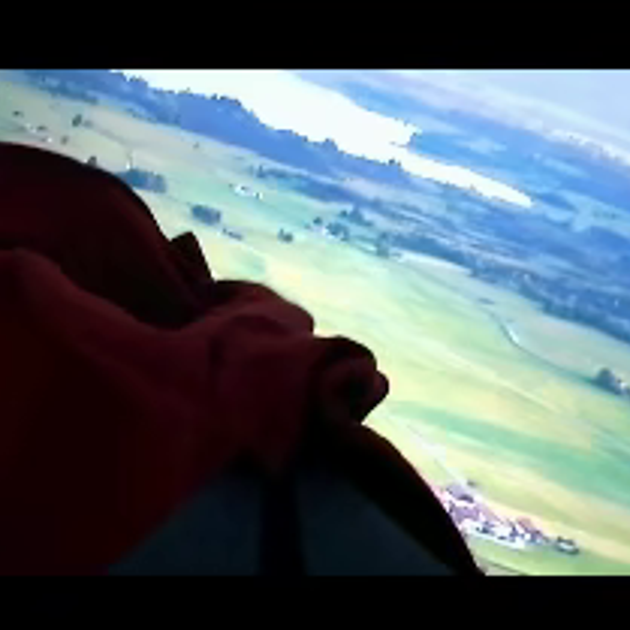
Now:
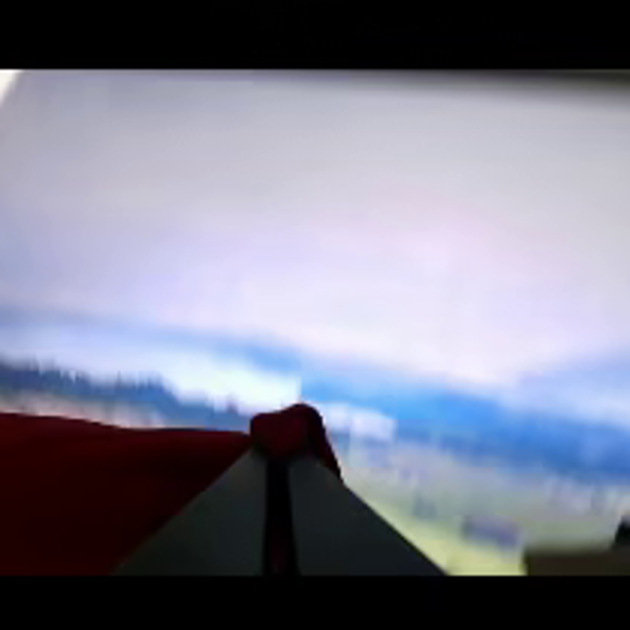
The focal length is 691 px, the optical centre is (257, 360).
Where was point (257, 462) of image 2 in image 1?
on the gripper
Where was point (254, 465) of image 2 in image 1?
on the gripper
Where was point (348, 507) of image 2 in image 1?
on the gripper
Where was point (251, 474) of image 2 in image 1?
on the gripper
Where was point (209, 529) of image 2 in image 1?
on the gripper
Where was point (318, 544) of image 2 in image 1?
on the gripper
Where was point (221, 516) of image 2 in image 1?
on the gripper
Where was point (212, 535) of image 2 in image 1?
on the gripper
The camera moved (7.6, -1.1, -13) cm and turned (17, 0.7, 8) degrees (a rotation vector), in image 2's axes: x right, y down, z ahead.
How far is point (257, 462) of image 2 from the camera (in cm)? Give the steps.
Match in image 1: it moves with the camera, so can't triangulate
Estimated depth: about 15.3 cm
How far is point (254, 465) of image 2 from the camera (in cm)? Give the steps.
Match in image 1: it moves with the camera, so can't triangulate
Estimated depth: about 15.1 cm
